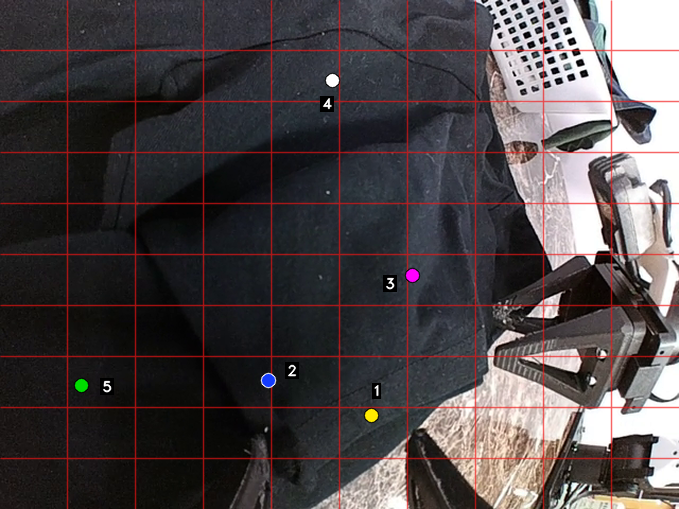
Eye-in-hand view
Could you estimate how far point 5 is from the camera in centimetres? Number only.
7.7
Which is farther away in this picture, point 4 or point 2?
point 4
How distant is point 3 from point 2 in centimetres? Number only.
6.2
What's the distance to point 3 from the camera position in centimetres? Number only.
12.9
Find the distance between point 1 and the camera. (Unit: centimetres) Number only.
12.8
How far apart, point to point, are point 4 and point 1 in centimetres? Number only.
13.3
